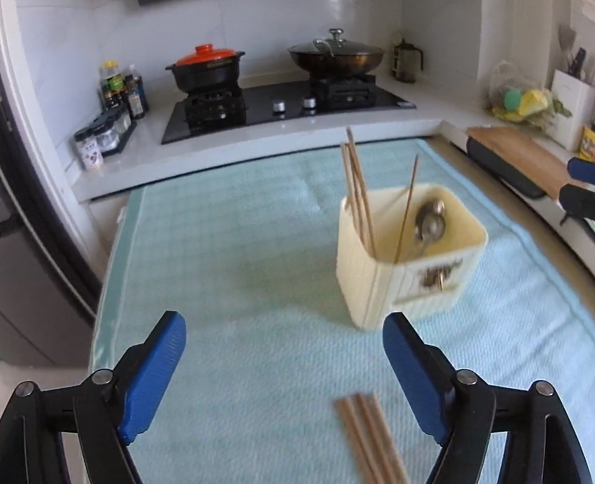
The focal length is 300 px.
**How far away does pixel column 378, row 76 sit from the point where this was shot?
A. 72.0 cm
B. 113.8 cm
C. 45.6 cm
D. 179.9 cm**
B

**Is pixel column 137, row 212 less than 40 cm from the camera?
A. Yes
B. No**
B

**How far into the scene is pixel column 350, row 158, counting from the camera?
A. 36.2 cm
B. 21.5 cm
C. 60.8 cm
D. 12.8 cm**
A

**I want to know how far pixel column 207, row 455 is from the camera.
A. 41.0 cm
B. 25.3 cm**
B

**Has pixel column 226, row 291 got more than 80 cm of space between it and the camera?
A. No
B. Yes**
A

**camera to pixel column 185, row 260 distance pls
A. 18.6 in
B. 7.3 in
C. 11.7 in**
A

